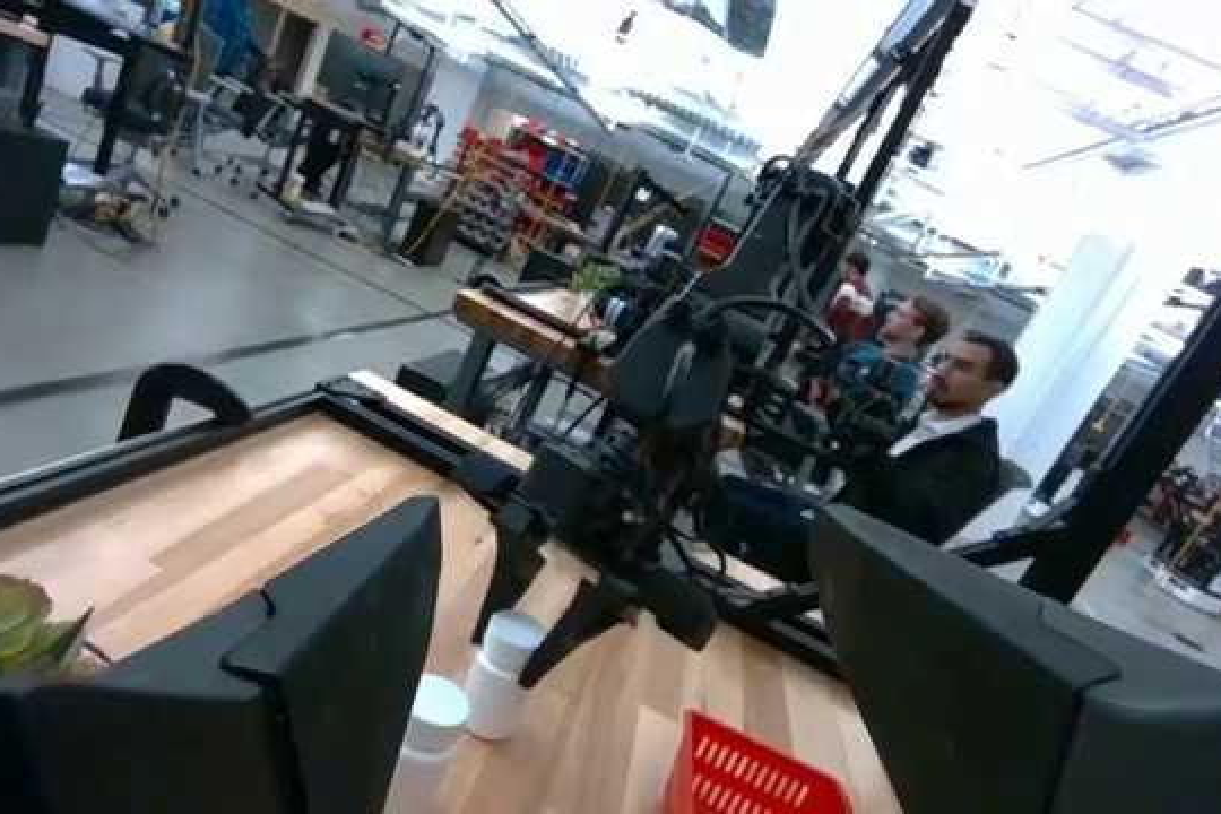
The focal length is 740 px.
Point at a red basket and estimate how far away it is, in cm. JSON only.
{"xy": [733, 776], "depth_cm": 45.6}
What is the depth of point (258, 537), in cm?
53.9
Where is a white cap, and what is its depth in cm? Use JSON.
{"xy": [442, 704], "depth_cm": 36.0}
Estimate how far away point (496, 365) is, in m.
2.36
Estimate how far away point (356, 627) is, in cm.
7.3
